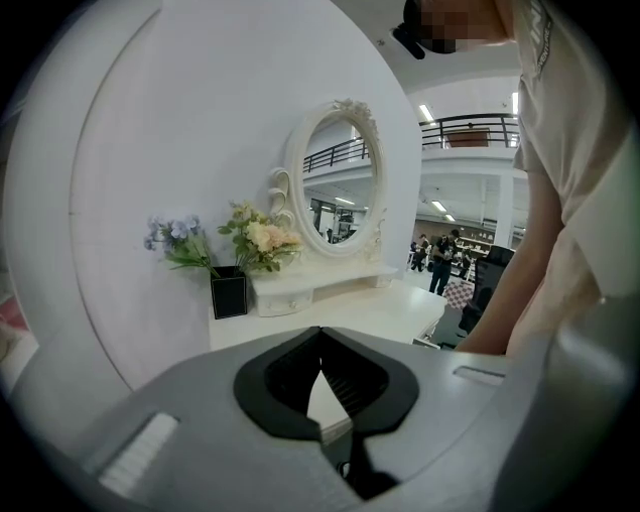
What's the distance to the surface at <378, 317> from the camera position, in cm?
The camera is 48.2 cm from the surface at <378, 317>.

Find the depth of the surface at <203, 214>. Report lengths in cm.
37.1 cm or so.

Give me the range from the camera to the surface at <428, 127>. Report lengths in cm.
About 231.5 cm from the camera.

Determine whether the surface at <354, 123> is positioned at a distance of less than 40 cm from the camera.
No.

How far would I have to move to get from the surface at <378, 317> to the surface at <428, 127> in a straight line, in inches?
~166.9 in

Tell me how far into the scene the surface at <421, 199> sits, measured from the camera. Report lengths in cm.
Roughly 394.2 cm from the viewpoint.

